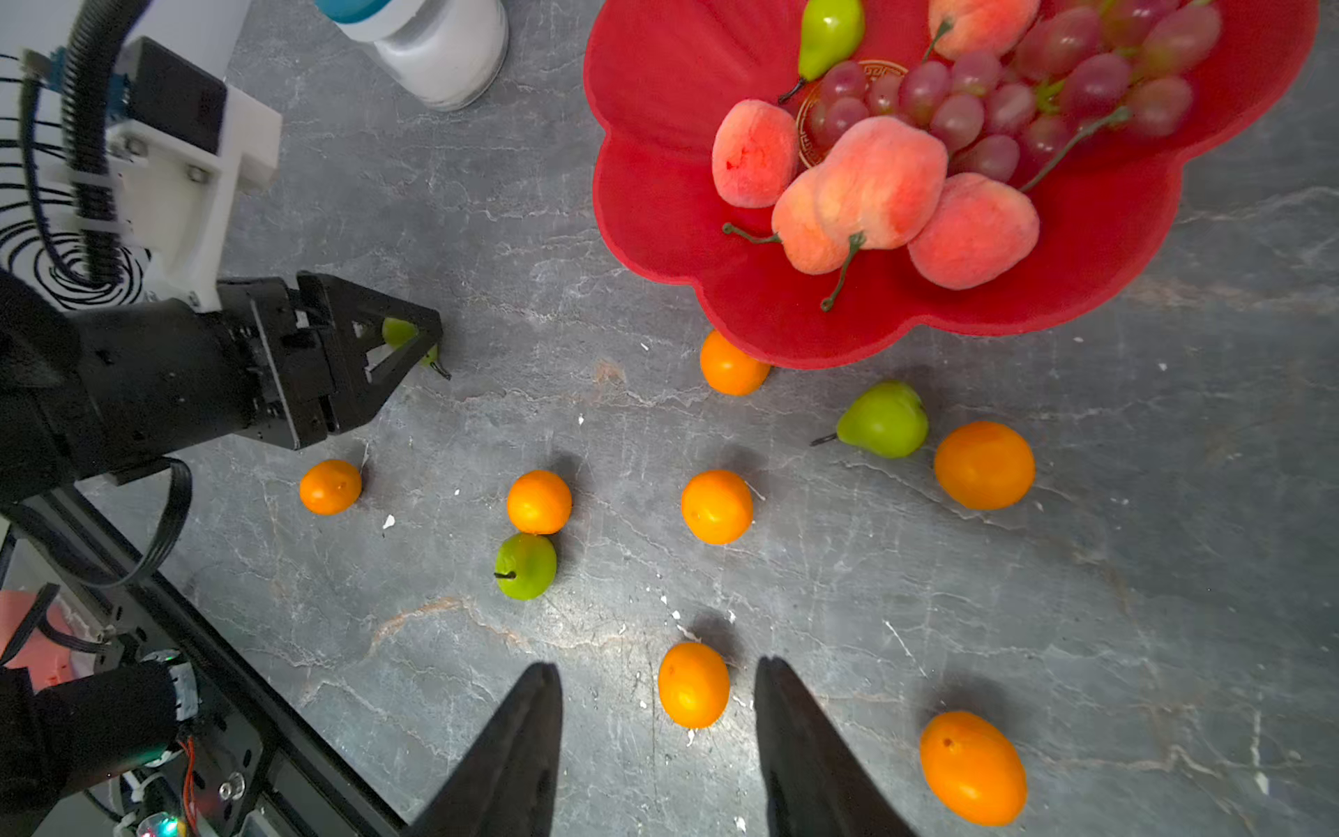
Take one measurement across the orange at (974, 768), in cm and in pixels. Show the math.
Actual size ~ 3.1 cm
Edge pixels: (942, 801), (1005, 738)
Apparent size = sqrt((1005 - 942)**2 + (801 - 738)**2) = 89 px
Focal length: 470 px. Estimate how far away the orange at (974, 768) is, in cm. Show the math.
Depth = focal length * actual size / apparent size = 470 * 3.1 / 89 = 16.4 cm
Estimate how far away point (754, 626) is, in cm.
22.1
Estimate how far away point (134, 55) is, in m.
0.17
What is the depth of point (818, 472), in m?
0.22
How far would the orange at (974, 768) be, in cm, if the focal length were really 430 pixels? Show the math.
Depth = focal length * actual size / apparent size = 430 * 3.1 / 89 = 15.0 cm
